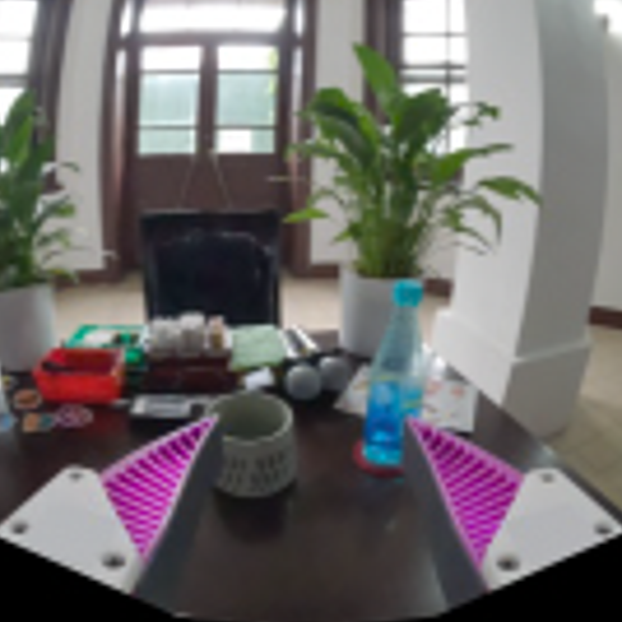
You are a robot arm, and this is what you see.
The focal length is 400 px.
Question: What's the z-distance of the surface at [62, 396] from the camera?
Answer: 52.7 cm.

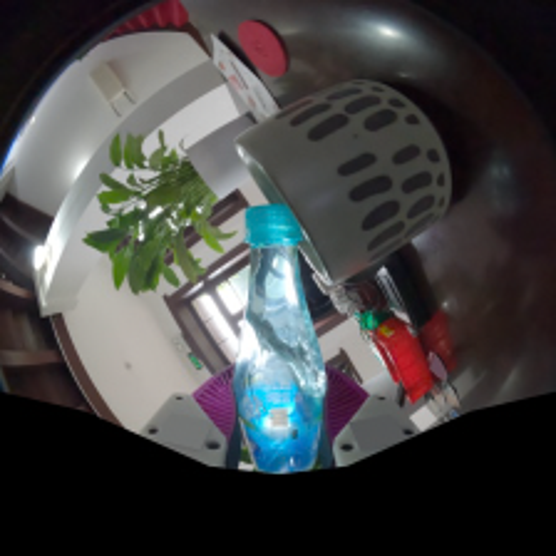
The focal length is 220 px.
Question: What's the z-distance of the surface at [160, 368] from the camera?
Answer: 277.0 cm.

